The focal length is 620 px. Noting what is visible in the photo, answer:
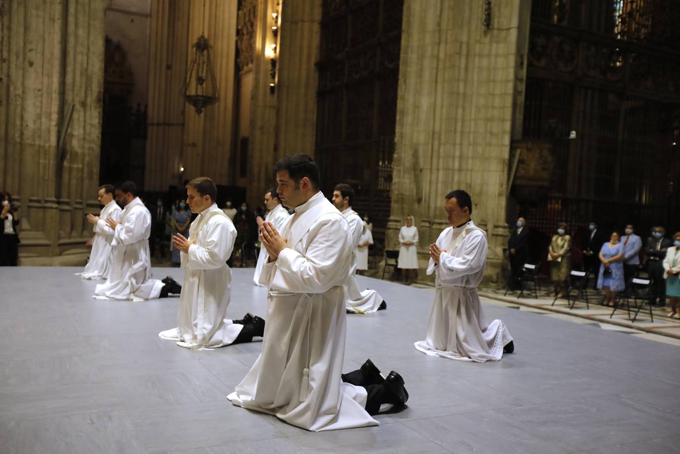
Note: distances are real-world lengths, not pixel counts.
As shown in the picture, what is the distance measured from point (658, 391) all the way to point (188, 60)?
2412cm

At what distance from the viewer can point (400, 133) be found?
51.7ft

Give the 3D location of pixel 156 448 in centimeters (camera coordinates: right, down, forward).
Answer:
(-106, 128, 362)

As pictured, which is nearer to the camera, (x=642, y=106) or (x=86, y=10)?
(x=86, y=10)

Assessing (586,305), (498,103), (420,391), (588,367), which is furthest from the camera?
(498,103)

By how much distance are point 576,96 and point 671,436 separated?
12.9m

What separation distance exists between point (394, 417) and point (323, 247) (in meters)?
1.39

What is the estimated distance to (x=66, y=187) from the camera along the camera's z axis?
13812mm

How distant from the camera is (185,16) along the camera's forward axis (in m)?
27.0

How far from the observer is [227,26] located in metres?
25.0

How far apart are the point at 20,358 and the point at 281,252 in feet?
9.88

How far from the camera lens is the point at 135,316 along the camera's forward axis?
25.2 feet

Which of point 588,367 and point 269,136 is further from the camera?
point 269,136

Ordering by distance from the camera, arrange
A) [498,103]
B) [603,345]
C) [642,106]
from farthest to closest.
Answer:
[642,106], [498,103], [603,345]

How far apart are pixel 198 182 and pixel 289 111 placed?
15604 mm

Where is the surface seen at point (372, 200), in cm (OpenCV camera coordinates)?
(94, -77, 1773)

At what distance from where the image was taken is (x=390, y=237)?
15.5 meters

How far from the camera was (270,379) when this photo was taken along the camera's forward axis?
421cm

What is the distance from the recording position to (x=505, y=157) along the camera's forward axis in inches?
551

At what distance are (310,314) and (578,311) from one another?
7976 mm

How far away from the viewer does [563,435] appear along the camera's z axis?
167 inches

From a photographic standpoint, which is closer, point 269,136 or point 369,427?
point 369,427

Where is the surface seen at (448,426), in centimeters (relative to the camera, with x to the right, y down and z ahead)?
(75, 137, 431)
